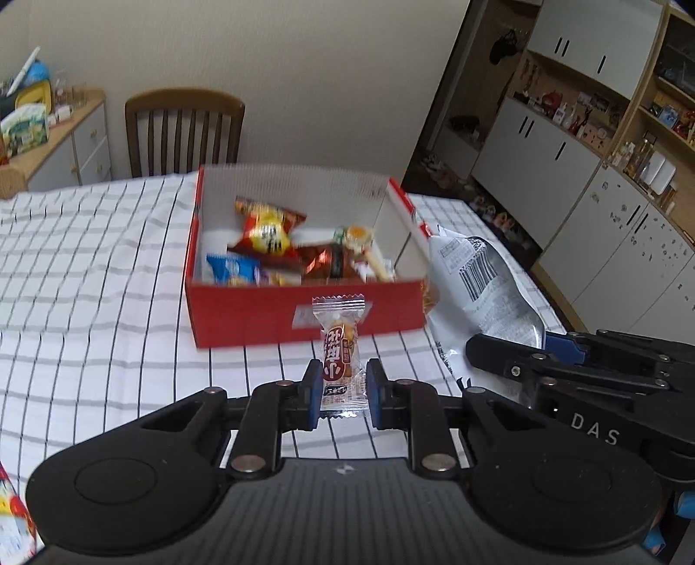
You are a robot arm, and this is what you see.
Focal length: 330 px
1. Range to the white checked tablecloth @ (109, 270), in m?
0.35 m
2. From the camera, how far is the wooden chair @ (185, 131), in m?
0.96 m
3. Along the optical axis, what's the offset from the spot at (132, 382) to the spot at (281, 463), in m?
-0.21 m
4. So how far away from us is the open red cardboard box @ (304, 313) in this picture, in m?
0.31 m
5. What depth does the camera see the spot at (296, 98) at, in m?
1.03 m
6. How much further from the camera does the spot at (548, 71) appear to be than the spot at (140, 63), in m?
1.09 m
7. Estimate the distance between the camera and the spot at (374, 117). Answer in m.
1.18 m
